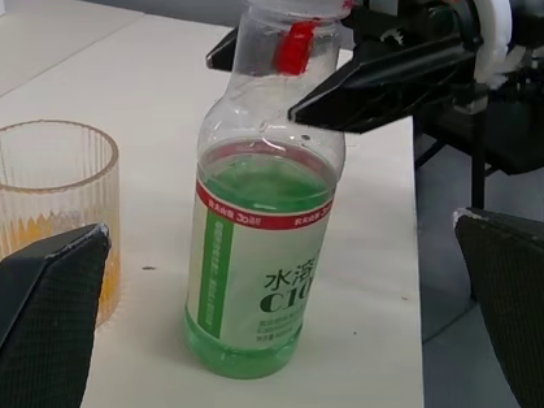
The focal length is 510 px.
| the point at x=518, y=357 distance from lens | 0.084 meters |
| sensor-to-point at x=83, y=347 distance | 0.084 meters |
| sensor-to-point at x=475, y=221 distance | 0.096 meters |
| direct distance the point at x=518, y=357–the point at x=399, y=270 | 0.266 meters |
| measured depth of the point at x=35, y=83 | 0.494 meters |
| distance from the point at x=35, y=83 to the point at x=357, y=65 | 0.410 meters |
